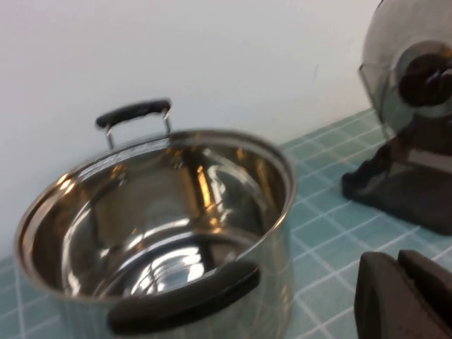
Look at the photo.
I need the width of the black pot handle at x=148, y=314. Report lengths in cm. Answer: About 2.0 cm across.
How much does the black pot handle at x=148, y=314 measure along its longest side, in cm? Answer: Looks like 8.7 cm.
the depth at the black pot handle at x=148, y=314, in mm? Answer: Around 229 mm.
